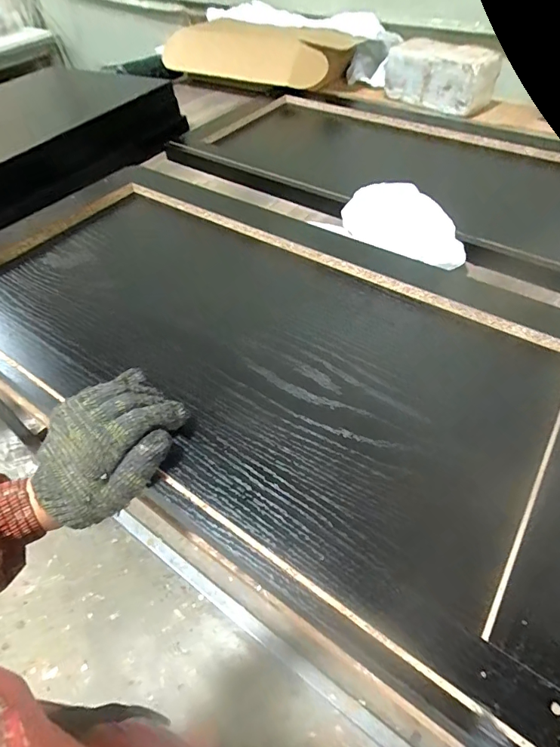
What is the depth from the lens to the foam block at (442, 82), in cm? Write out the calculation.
Opposite edges: (385, 66), (496, 83)
Real size across the line of sight ≈ 25.2 cm
Size in the image = √((496 - 385)² + (83 - 66)²) = 112 px
Focal length ≈ 420 px
Distance from the camera = focal length × real size / size in the image = 420 × 25.2 / 112 = 94.5 cm
